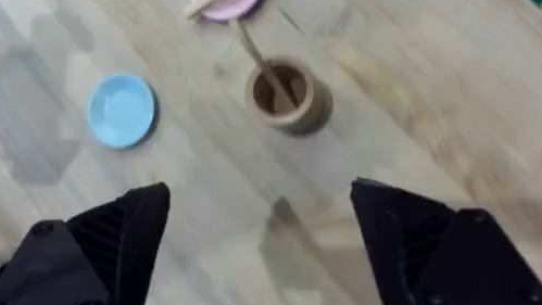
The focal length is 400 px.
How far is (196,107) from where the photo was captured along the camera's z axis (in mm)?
399

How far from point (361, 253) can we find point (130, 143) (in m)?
0.249

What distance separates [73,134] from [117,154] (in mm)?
61

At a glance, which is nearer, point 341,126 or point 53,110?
point 341,126

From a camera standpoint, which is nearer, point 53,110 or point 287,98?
point 287,98

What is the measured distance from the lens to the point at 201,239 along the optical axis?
0.391m

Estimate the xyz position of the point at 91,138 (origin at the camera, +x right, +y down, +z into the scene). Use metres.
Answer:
(-0.194, -0.015, 0.425)

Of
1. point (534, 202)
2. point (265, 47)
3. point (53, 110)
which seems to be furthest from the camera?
point (53, 110)

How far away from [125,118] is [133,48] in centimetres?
7.6

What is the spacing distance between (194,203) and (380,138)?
0.617ft

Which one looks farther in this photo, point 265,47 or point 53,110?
point 53,110

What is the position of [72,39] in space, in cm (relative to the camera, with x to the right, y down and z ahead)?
(-22.1, -12.6, 43.7)

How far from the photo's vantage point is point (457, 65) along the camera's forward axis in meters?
0.344

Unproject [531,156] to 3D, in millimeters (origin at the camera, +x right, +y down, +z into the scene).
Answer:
(210, 4, 328)

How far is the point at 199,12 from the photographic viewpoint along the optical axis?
15.50 inches

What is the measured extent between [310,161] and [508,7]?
0.207 m

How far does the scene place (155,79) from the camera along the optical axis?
410 millimetres

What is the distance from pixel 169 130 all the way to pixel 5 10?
0.856ft

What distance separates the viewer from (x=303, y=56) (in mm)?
375

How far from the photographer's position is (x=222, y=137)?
0.390m

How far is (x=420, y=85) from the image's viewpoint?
1.147ft

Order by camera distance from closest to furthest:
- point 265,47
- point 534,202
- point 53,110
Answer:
point 534,202
point 265,47
point 53,110

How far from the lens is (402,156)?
0.351 metres
